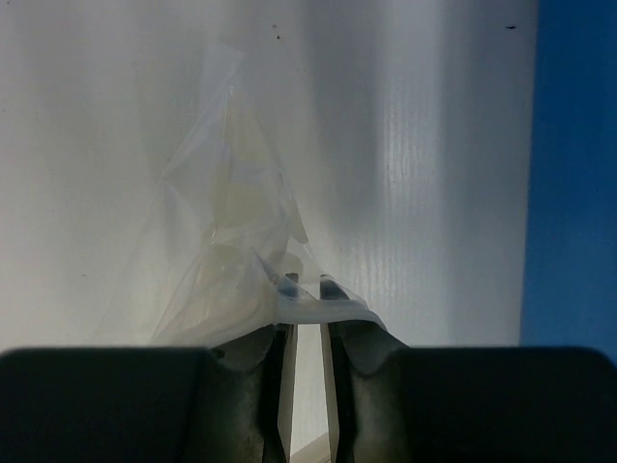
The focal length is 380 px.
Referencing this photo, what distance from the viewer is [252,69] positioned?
6.60 inches

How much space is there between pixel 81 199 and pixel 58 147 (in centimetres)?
2.7

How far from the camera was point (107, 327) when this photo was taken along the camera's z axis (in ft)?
0.723

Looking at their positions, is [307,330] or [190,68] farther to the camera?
[307,330]

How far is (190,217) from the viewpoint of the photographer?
0.193 m

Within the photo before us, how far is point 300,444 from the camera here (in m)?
0.239

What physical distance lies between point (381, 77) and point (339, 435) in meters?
0.144

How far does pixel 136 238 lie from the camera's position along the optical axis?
199 millimetres

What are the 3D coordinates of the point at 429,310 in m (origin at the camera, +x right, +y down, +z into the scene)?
(0.064, 0.042, 0.199)

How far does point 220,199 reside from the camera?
0.620ft

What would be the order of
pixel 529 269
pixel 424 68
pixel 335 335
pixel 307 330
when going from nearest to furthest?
pixel 335 335 → pixel 424 68 → pixel 529 269 → pixel 307 330

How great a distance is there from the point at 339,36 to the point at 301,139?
46mm

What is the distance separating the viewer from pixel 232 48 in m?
0.166

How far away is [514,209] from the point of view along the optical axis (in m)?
0.178

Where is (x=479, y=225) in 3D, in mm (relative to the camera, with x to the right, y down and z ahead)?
(83, -3, 182)

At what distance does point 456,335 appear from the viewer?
20.3cm

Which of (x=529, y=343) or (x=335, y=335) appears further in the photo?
(x=529, y=343)

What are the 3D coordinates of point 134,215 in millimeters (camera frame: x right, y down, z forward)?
(-89, -8, 195)

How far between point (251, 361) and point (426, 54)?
0.148 metres

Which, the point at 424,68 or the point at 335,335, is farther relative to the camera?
the point at 424,68

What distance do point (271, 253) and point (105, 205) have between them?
8.9cm

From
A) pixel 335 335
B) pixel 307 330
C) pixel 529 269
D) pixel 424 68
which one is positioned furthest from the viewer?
pixel 307 330

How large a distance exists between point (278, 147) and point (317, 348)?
113 millimetres
